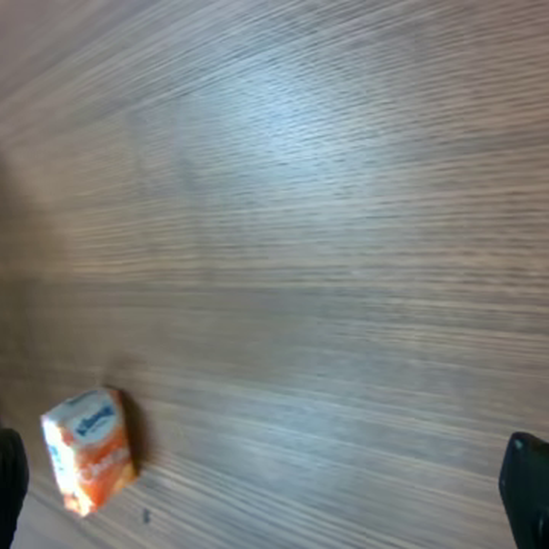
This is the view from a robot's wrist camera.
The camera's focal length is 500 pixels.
sideways alignment to the small orange-and-white tissue packet - 12.0 cm to the left
fingertips to the small orange-and-white tissue packet along approach axis - 18.1 cm
